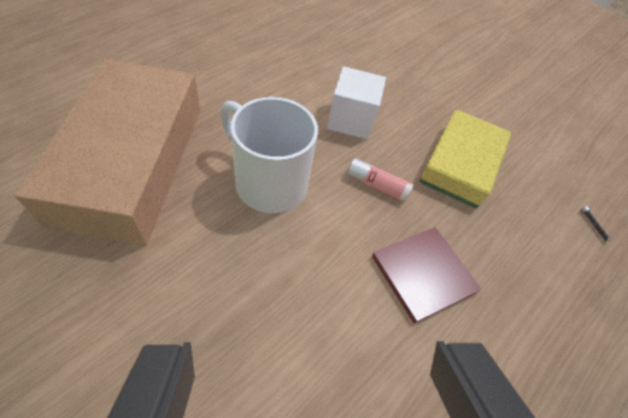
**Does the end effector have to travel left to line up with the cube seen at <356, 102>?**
No.

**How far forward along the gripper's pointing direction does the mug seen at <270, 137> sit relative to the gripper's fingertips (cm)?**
32.7 cm.

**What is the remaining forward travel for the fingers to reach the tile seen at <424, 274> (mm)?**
225 mm.

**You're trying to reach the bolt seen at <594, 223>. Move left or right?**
Right.

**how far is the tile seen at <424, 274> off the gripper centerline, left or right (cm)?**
Right by 12.6 cm.

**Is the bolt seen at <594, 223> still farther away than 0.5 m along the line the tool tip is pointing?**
No.

